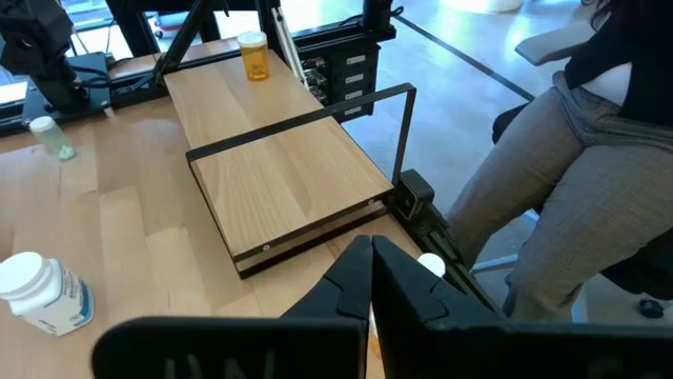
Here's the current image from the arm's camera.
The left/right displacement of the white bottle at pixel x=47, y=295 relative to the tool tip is 27 cm left.
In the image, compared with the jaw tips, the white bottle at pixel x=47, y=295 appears lower.
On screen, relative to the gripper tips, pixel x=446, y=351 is lower.
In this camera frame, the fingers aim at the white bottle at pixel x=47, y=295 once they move down.
